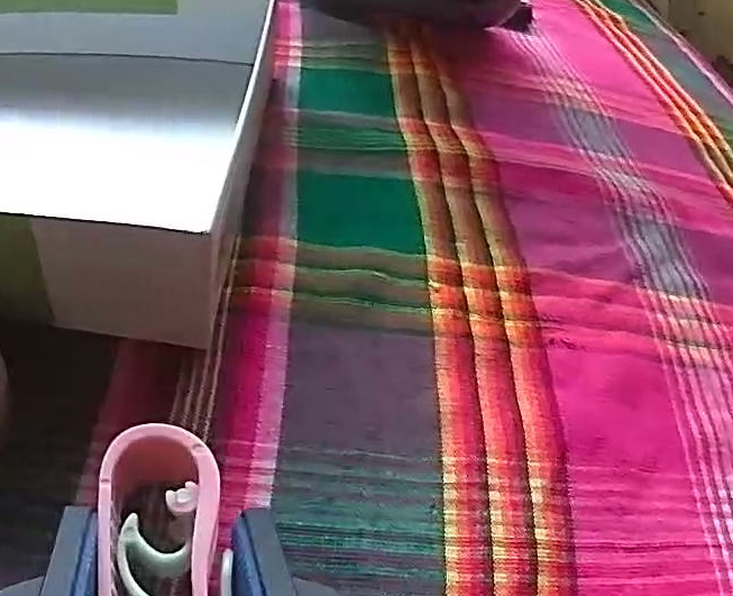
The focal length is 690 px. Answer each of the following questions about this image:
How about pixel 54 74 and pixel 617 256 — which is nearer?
pixel 617 256

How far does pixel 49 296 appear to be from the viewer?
5.63 inches

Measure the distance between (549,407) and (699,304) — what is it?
0.263ft

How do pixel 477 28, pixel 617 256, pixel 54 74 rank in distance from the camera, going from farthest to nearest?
1. pixel 477 28
2. pixel 54 74
3. pixel 617 256

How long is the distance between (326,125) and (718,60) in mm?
631

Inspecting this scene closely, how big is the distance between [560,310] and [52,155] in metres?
0.160

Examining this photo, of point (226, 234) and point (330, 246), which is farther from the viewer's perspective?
point (330, 246)

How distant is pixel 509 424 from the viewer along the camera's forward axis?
0.521ft

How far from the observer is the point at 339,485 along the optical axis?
0.140 metres

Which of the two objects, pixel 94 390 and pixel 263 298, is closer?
pixel 94 390

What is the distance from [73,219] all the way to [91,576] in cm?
7.1

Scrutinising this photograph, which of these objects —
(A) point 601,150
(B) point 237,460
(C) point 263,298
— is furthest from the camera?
(A) point 601,150

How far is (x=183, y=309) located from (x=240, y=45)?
14.3 cm

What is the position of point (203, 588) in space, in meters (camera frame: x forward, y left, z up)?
(0.103, 0.025, -0.047)

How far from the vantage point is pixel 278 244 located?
18.7cm

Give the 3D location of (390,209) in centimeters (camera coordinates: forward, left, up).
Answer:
(20.7, -0.8, 2.6)

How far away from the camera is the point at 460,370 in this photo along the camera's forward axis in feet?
0.549

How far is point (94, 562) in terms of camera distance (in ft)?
0.313

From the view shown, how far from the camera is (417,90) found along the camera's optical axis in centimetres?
26.6

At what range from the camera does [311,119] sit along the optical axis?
0.783ft

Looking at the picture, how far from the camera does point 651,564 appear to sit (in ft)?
0.456

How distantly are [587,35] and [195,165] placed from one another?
266 millimetres

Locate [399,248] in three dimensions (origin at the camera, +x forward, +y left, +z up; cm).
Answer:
(19.5, -0.9, 1.4)
